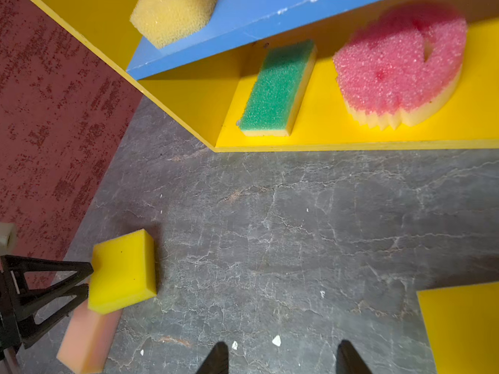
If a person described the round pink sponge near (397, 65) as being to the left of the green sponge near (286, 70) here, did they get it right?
no

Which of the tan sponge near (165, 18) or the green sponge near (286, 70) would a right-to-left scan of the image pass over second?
the tan sponge

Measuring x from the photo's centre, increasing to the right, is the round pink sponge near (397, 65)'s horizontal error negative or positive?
positive

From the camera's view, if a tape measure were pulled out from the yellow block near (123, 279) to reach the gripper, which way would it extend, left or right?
right

